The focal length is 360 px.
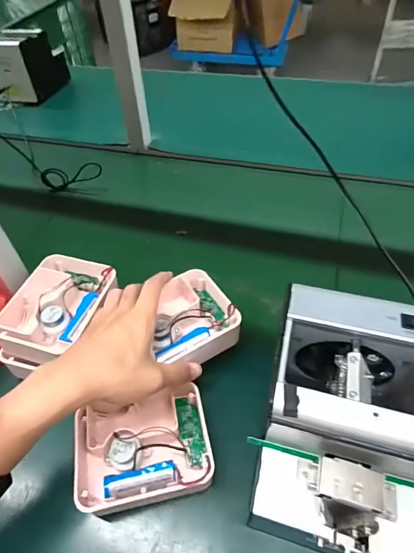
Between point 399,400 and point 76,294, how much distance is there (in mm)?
379

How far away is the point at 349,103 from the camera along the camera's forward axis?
879 mm

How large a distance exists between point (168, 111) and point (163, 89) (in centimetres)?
5.2

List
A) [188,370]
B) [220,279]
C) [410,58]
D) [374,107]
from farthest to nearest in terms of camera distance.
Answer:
1. [410,58]
2. [374,107]
3. [220,279]
4. [188,370]

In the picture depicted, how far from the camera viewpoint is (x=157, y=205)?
742 mm

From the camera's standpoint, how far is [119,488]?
0.337 m

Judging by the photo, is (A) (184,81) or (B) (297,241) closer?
(B) (297,241)

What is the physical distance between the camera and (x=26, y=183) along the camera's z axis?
0.676m

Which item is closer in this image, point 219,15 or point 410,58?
point 410,58

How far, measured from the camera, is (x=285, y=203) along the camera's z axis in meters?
0.676

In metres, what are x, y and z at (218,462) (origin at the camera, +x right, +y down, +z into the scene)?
(0.011, 0.193, 0.385)

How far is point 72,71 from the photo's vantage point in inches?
43.79

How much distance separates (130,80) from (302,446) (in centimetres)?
67.2

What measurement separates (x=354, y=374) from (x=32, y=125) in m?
0.939

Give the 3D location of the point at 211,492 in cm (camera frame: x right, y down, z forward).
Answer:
(0.3, 21.3, 36.7)

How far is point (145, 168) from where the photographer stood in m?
0.746

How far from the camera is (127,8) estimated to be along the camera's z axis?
0.596 m

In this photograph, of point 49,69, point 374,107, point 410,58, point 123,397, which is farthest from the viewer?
point 410,58

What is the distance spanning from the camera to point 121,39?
24.47 inches

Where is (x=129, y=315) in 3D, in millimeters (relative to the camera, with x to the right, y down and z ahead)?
(-77, 38, 357)

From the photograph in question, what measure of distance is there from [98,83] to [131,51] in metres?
0.584

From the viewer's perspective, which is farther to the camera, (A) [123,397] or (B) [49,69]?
(B) [49,69]

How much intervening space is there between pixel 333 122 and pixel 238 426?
768mm
